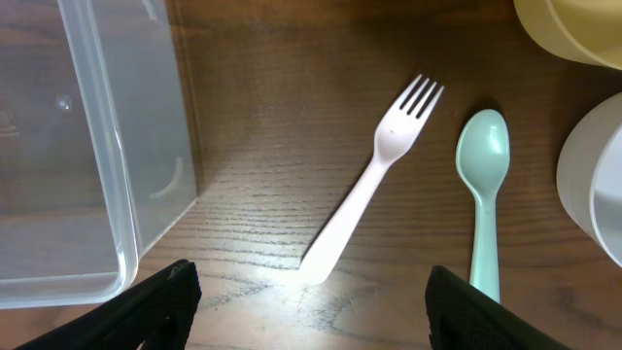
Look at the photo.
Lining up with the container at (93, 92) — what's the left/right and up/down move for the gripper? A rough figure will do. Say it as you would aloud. left: eight centimetres, up: five centimetres
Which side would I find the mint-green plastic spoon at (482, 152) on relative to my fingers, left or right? right
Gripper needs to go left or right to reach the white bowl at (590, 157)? right
